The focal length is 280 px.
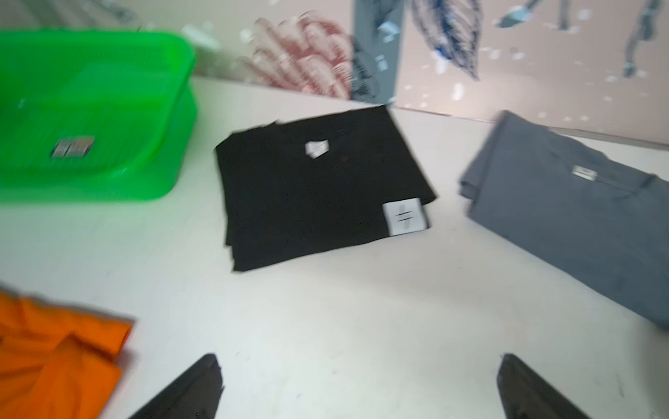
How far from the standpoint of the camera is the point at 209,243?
377 mm

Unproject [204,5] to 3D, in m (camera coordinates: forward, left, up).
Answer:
(0.479, 0.213, 0.315)

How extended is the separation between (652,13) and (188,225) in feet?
2.226

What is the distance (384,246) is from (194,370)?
0.983 feet

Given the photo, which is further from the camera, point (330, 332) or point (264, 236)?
point (264, 236)

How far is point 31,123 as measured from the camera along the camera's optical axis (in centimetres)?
49.0

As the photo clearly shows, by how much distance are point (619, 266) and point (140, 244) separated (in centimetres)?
62.9

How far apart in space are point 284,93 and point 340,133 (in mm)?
142

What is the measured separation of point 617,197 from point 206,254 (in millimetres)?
595

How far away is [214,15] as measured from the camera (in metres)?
0.489

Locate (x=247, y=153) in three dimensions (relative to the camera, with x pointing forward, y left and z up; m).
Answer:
(0.442, 0.132, 0.080)

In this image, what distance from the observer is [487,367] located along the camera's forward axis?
11.53 inches

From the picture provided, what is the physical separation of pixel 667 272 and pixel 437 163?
0.327 metres

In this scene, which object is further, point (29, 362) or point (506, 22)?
point (506, 22)

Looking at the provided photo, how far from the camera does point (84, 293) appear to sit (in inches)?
13.81

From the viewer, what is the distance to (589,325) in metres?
0.310

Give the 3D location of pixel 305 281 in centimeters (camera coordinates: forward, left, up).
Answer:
(34.7, 3.3, -8.3)

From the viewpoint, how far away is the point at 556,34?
0.382 metres

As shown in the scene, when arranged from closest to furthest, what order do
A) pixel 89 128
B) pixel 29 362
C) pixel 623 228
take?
pixel 29 362 → pixel 623 228 → pixel 89 128

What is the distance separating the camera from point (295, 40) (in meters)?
0.489

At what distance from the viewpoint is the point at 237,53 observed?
1.738 feet

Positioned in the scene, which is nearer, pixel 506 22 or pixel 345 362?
pixel 345 362

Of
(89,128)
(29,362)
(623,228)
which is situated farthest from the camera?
(89,128)
